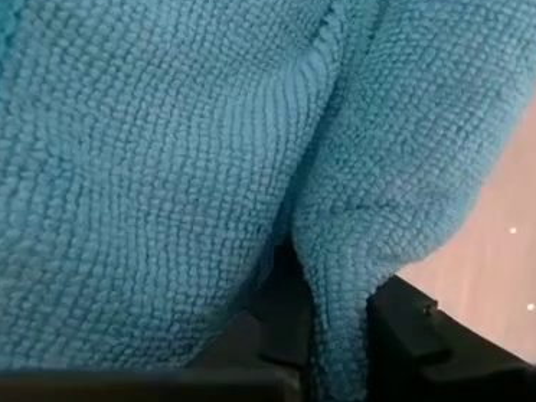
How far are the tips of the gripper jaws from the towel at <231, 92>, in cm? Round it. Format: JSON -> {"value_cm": 5}
